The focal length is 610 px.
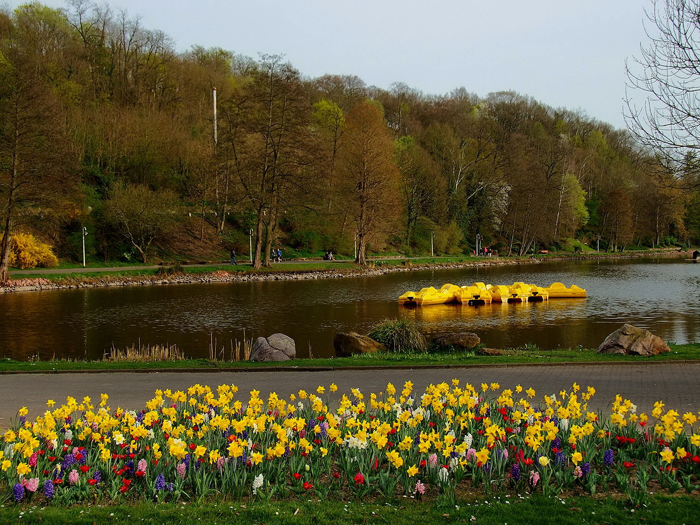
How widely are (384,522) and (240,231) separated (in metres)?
61.2

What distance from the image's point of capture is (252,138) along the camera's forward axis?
197 feet

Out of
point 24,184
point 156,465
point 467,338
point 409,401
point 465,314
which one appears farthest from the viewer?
point 24,184

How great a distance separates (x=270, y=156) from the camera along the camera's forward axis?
53490 millimetres

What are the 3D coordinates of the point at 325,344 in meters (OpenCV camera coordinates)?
(-0.85, 2.80, 20.94)

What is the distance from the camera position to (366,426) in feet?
22.2

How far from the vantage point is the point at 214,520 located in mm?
5507

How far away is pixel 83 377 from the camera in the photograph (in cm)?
1351

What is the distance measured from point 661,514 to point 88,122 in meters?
64.8

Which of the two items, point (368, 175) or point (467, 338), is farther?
point (368, 175)

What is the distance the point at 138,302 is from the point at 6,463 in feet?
92.5

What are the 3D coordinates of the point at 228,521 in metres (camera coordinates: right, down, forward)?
(-1.08, 2.31, 5.46)

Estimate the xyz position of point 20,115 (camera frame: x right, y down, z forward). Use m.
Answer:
(-20.61, -9.20, 38.34)

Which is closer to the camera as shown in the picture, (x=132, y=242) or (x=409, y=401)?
(x=409, y=401)

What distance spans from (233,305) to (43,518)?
26.0m

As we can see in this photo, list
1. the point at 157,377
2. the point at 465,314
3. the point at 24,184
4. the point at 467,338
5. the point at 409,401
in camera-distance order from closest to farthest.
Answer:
1. the point at 409,401
2. the point at 157,377
3. the point at 467,338
4. the point at 465,314
5. the point at 24,184

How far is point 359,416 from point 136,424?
8.96ft

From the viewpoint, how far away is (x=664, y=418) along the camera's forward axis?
667 cm

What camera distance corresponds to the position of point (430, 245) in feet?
258

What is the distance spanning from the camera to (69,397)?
7.57 meters

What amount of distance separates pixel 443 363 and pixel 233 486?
883 cm

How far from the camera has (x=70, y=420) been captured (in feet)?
25.6

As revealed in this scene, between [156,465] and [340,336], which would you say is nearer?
[156,465]
